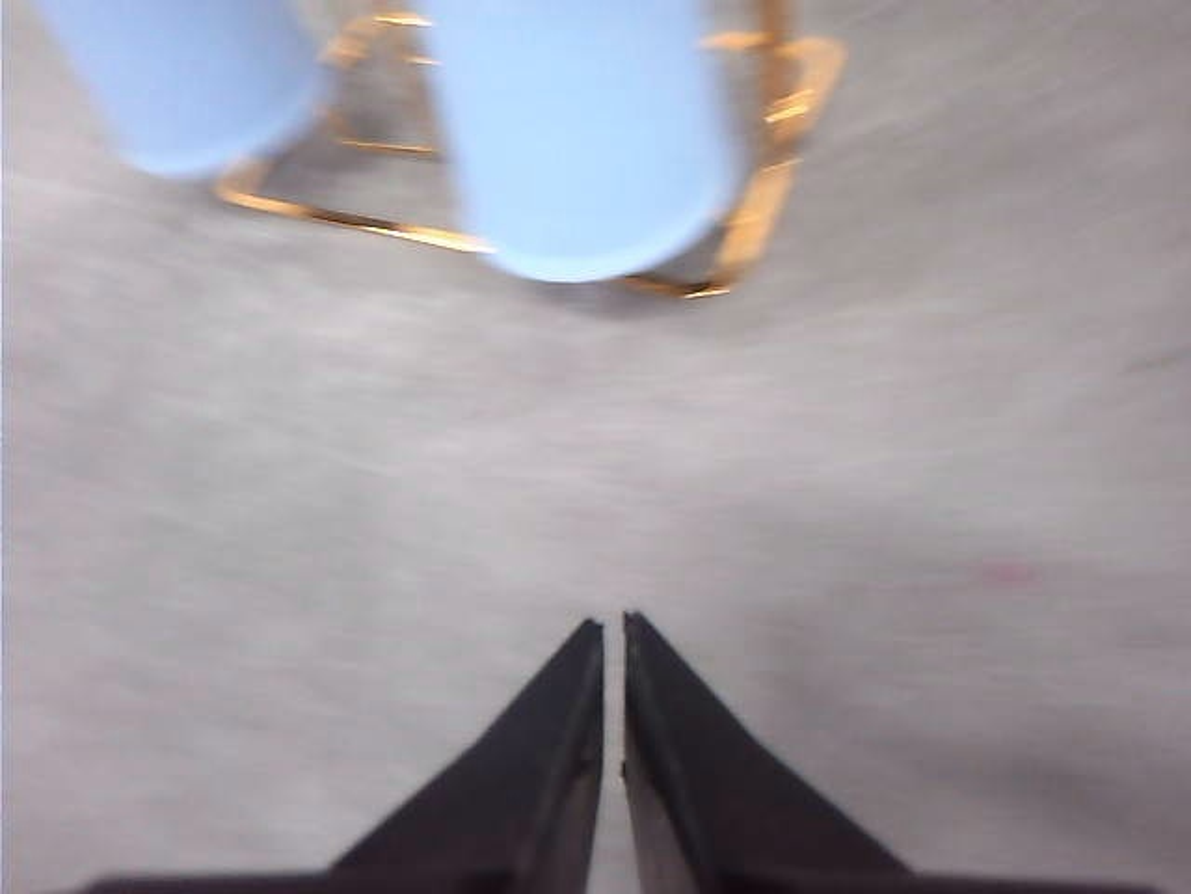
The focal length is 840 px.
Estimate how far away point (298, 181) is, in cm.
35.5
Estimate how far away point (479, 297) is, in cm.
30.2
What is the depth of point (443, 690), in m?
0.227
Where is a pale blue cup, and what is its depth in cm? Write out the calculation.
Pixel: (200, 84)
Endpoints: (88, 88), (326, 88)
Size in the image = 326 − 88 = 238 px
Real size ≈ 8.3 cm
Distance = focal length × real size / size in the image = 840 × 8.3 / 238 = 29.3 cm
